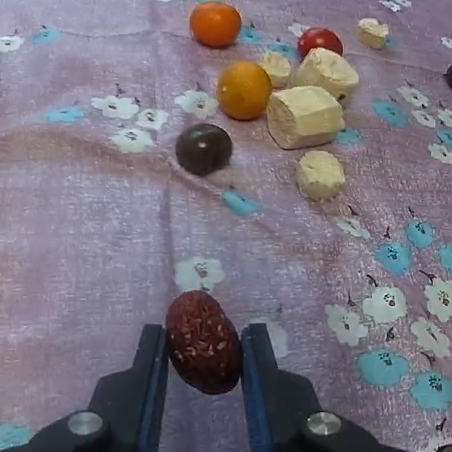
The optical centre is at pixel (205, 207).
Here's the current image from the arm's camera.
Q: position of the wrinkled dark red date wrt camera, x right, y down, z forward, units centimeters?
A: (0.0, 3.0, 11.4)
